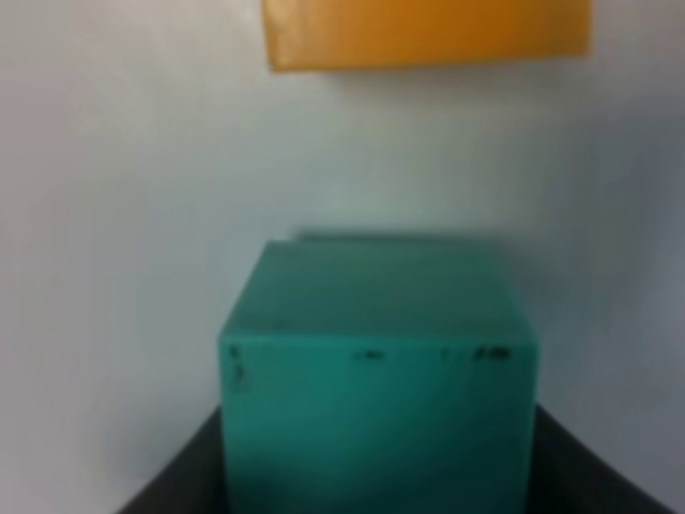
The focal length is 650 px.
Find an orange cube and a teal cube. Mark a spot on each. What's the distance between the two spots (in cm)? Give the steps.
Orange cube: pixel (429, 32), depth: about 9.0 cm
Teal cube: pixel (376, 363), depth: about 9.2 cm
Offset in the image plane: about 4.6 cm
Depth offset = 9.2 - 9.0 = 0.2 cm
Total distance = sqrt(offset in the image plane^2 + depth offset^2) = sqrt(4.6^2 + 0.2^2) = 4.6 cm
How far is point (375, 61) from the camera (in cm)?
9.1
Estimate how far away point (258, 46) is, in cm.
11.5
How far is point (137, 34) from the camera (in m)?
0.114
